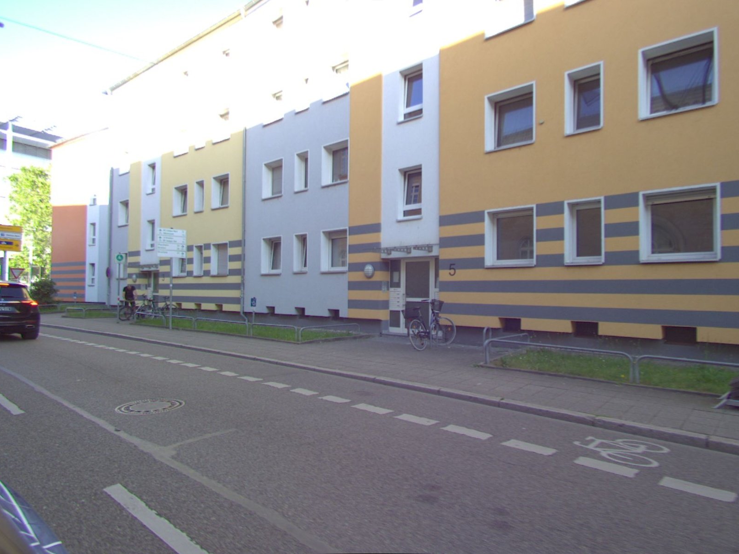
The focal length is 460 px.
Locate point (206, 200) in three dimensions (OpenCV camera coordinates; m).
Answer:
(-6.99, -3.20, 19.96)

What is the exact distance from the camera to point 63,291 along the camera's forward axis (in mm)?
34915

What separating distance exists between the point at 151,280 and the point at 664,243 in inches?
886

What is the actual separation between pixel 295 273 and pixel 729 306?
11952 mm

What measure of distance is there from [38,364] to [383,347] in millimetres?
6924

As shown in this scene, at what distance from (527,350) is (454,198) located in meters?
4.16

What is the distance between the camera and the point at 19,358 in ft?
31.9

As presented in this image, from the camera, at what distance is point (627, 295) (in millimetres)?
8985

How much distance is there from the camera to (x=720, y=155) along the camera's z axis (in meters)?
8.03

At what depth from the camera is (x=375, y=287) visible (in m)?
13.5

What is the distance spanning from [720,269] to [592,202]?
8.89ft

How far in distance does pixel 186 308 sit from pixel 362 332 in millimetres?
10474

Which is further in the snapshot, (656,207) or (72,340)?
(72,340)

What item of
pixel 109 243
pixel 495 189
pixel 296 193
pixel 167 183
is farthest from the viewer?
pixel 109 243

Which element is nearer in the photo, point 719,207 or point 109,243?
point 719,207

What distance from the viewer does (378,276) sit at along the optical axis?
13.4 metres

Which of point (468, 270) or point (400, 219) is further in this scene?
point (400, 219)

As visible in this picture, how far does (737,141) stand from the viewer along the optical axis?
787 centimetres

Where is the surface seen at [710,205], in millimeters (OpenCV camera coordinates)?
(6355, -1292, 8435)

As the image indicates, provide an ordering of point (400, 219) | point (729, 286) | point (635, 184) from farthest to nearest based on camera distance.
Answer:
point (400, 219), point (635, 184), point (729, 286)

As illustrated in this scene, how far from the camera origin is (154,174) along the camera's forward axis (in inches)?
902

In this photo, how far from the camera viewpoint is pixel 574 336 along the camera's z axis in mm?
9794

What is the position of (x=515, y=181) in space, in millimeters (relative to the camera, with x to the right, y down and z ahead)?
(3391, -2159, 10619)
